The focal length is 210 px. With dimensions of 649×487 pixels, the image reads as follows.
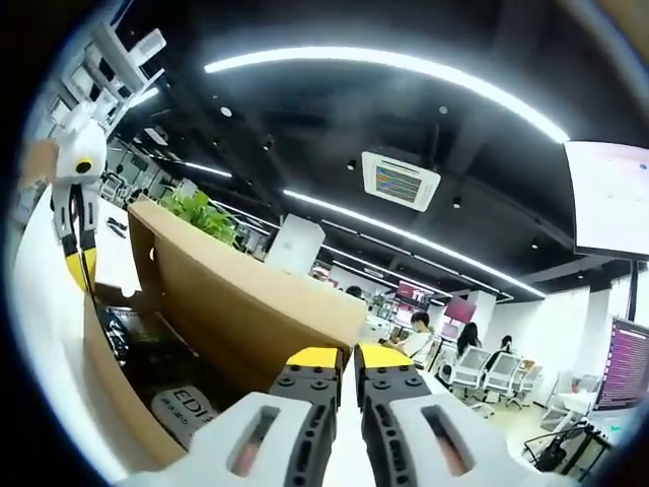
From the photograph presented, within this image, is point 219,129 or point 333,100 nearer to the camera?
point 333,100

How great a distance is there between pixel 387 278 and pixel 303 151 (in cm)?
349.9

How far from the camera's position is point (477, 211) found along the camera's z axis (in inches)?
100.83

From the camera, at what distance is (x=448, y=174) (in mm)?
2255

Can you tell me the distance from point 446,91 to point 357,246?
13.569 feet

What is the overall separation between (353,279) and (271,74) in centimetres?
449.7

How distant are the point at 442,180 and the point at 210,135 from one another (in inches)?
166.27

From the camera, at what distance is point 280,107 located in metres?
2.224

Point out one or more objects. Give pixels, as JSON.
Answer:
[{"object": "lid", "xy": [253, 304]}]

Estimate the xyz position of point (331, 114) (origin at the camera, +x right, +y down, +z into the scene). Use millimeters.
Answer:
(-111, -1567, 2130)

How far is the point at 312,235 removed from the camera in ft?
16.990

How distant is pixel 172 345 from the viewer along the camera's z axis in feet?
0.614

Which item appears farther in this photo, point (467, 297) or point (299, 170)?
point (467, 297)

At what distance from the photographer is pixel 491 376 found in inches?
81.46

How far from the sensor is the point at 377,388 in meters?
0.067

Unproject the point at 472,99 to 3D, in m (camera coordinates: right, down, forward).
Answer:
(1.163, -1.314, 1.265)

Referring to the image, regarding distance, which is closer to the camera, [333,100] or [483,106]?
[483,106]

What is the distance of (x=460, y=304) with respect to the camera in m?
3.058
